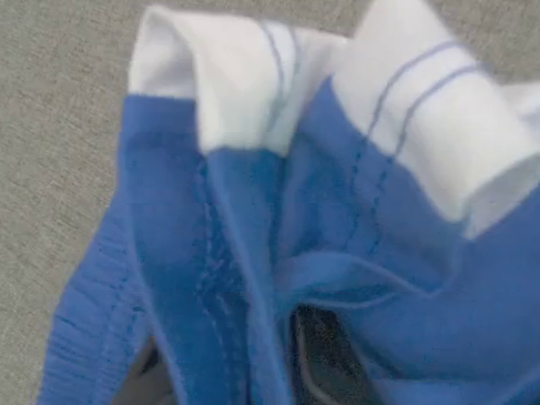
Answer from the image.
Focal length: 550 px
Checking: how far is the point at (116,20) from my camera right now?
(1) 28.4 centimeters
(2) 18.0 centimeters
2
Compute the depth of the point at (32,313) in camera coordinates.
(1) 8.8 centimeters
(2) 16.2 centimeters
2
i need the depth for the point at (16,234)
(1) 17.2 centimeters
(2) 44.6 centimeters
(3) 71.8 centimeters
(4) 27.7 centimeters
1
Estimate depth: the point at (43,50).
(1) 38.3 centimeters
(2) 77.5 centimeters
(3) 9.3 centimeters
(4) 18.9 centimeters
4
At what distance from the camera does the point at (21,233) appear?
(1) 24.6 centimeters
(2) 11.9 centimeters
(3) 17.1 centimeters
3
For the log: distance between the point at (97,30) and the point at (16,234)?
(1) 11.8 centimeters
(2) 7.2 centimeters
2
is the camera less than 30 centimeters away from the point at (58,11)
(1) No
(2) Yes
2
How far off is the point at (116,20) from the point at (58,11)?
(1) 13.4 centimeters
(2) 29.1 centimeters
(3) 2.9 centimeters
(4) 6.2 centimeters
3
